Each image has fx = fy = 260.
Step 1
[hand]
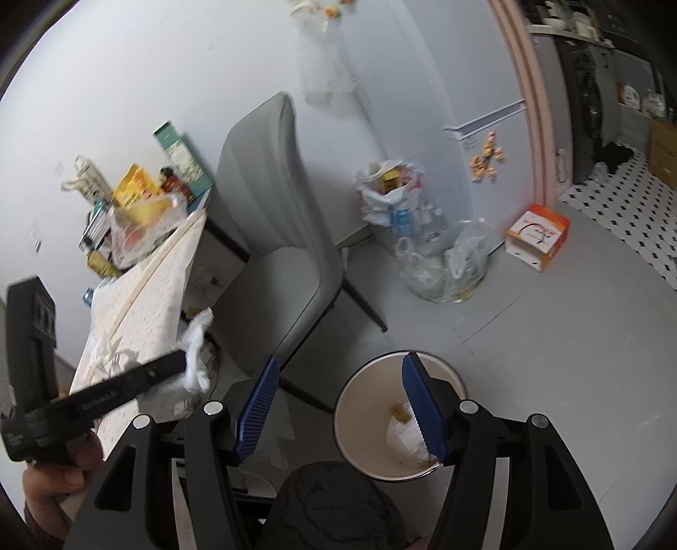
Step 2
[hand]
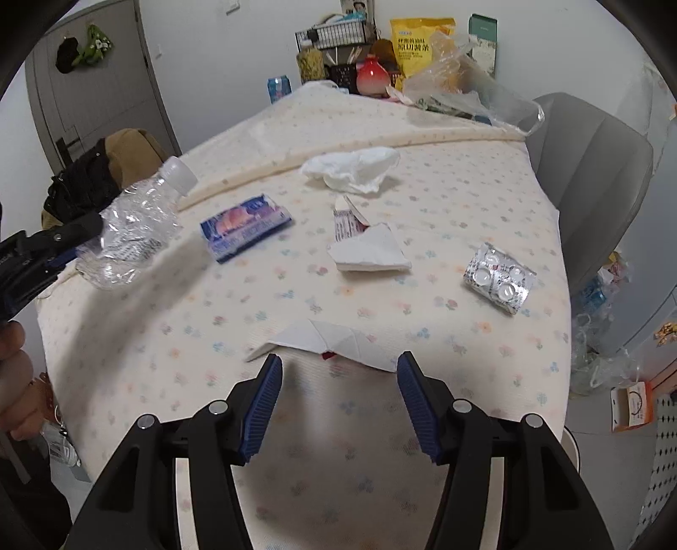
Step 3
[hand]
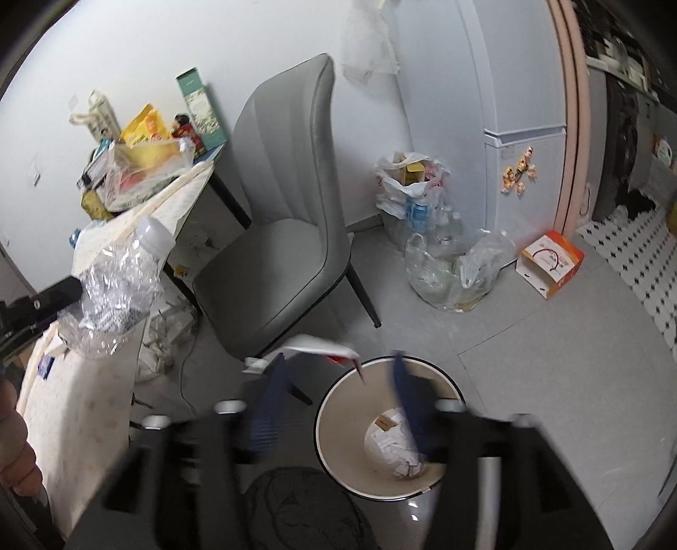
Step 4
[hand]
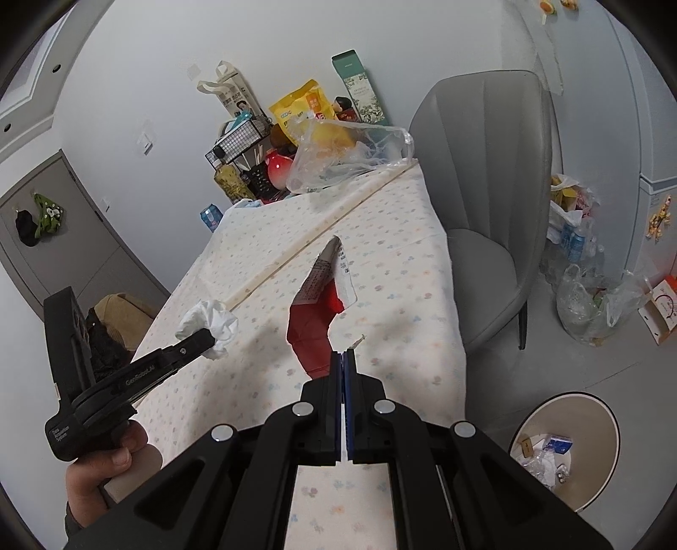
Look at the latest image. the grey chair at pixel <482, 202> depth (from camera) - 0.618 metres.
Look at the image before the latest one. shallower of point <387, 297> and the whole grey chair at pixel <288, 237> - The whole grey chair at pixel <288, 237>.
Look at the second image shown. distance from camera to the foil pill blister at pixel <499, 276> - 0.133 metres.
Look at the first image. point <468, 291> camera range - 0.900 metres.
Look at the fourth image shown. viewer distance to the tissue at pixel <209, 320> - 0.208 metres.
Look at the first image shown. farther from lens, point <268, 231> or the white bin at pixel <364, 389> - Point <268, 231>.
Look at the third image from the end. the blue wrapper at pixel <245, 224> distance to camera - 0.195 metres.
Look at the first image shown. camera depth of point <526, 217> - 0.861 metres.
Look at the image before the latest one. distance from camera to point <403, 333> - 0.915 metres.
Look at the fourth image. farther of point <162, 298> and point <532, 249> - Point <162, 298>.
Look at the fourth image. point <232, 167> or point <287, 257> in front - Point <287, 257>.
